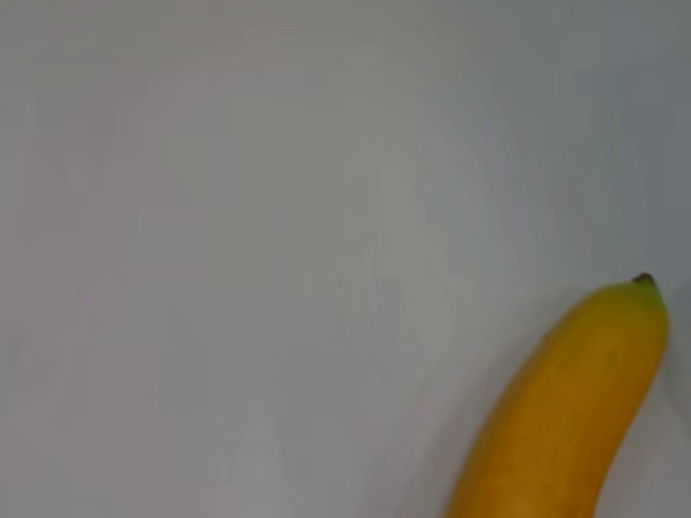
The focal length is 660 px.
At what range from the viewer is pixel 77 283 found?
0.27 metres

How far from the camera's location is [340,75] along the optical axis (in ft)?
1.20

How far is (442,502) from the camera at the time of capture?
0.22 metres

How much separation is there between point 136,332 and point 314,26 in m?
0.22

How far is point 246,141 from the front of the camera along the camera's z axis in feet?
1.08

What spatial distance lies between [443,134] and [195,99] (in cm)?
13.0

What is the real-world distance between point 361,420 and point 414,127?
0.17m

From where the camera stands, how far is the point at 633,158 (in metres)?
0.33

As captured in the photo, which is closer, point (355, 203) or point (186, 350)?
point (186, 350)

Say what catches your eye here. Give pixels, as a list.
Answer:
- banana (572, 410)

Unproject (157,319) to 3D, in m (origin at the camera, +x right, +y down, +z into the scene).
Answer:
(-0.071, 0.023, 0.261)

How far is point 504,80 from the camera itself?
36.9 centimetres

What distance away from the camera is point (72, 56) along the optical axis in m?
0.36

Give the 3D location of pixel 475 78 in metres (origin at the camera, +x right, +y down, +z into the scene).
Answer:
(0.077, -0.103, 0.369)

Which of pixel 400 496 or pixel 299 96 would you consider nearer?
pixel 400 496

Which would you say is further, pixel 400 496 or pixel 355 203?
pixel 355 203

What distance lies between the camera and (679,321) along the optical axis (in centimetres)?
27.4

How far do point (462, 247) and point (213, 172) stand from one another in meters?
0.12
